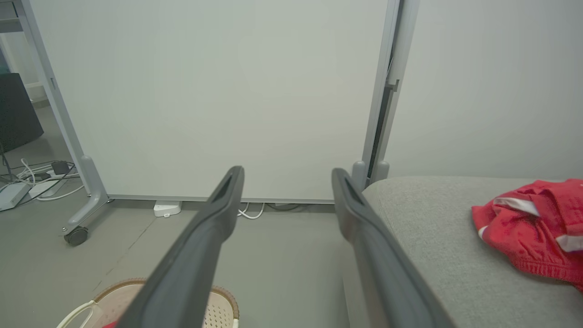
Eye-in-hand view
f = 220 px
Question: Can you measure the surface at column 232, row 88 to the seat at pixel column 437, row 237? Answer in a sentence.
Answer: The seat at pixel column 437, row 237 lies at a distance from the surface at column 232, row 88 of about 59.5 cm.

